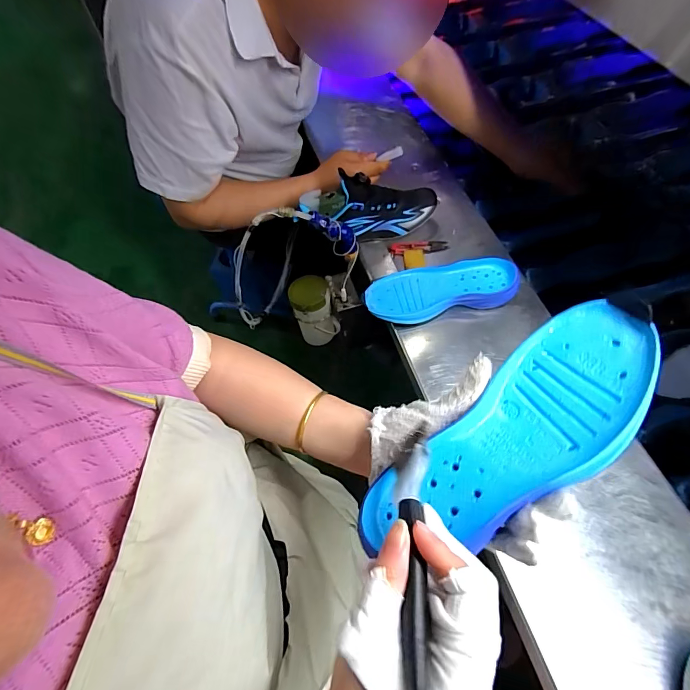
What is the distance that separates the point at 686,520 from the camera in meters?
0.48

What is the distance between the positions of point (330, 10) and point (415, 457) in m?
0.70

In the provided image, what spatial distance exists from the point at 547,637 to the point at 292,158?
928mm

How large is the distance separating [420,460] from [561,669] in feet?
1.14

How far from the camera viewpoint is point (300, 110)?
0.76 m

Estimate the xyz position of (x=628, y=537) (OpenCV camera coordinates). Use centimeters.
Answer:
(33.4, 22.7, 46.8)

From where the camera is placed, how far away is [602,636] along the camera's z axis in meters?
0.43

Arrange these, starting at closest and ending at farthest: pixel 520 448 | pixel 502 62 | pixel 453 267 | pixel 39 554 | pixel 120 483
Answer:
pixel 39 554, pixel 120 483, pixel 520 448, pixel 453 267, pixel 502 62

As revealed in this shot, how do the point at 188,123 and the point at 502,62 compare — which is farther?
the point at 502,62

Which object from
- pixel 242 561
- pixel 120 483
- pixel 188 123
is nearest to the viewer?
pixel 120 483

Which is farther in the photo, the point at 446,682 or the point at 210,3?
the point at 210,3

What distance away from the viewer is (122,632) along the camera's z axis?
17.7 cm

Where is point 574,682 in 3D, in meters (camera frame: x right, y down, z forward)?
(0.237, 0.349, 0.410)

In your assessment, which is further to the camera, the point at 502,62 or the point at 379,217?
the point at 502,62

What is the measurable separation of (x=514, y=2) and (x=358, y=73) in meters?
1.01

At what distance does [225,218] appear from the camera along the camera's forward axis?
0.71 meters

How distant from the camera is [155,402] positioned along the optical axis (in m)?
0.25

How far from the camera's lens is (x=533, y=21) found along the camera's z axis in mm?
1217

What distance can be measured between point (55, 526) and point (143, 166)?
0.57 m

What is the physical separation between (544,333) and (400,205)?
1.454 feet

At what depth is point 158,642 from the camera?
18.5cm

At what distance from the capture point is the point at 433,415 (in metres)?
0.32

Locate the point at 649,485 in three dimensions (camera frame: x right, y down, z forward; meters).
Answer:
(0.380, 0.175, 0.496)
